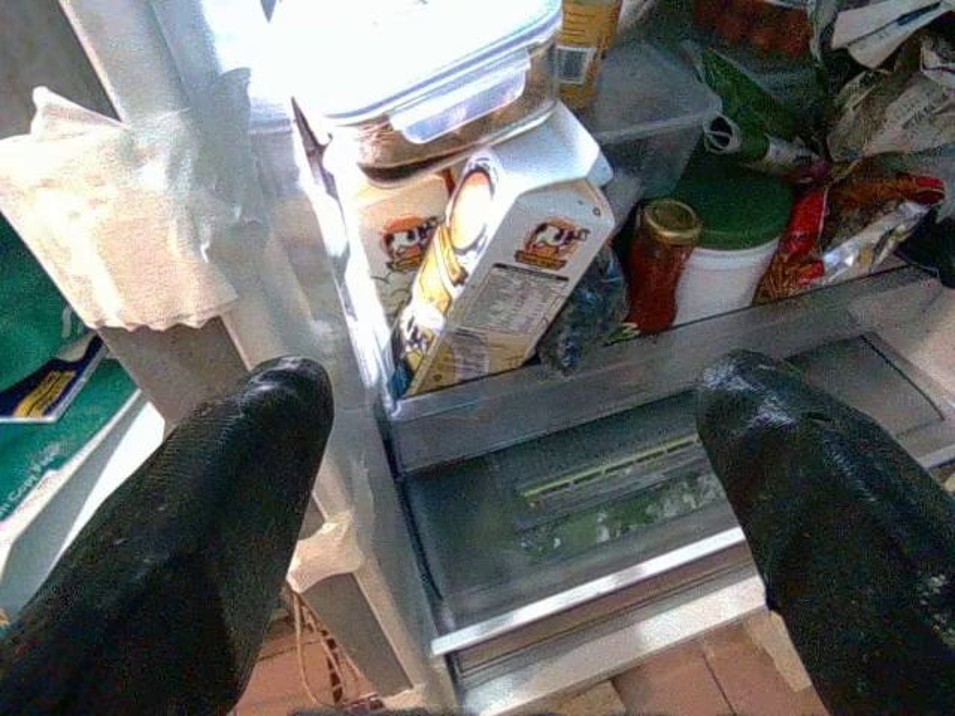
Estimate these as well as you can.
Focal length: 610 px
In the camera's frame, with x right, y down, z forward, what is the (x, y, z) position of the red-lidded jar in mm?
(114, -62, 396)
